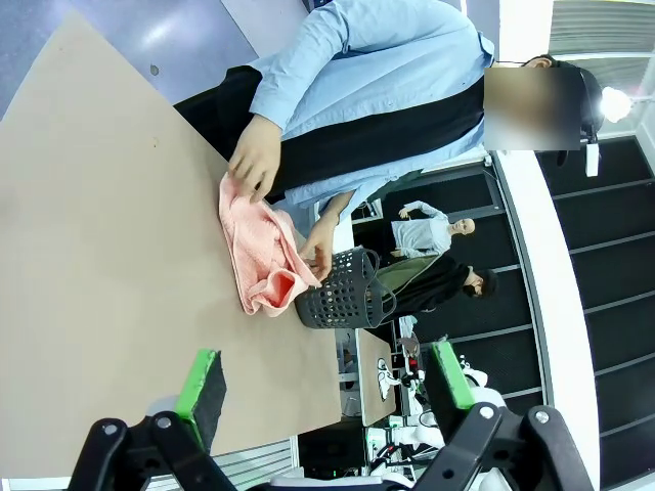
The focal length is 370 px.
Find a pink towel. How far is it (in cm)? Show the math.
Position in the image: (271, 275)
Edge pixels: (229, 177), (286, 306)
Span in the image = √((286 − 229)² + (306 − 177)²) = 141 px
True span ≈ 29.0 cm
Depth = focal length × true span / span in the image = 370 × 29.0 / 141 = 76.1 cm
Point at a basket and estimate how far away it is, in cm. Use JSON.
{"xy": [346, 302], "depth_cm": 94.6}
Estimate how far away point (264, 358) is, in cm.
78.1
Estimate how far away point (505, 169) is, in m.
5.00
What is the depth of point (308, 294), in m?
0.99
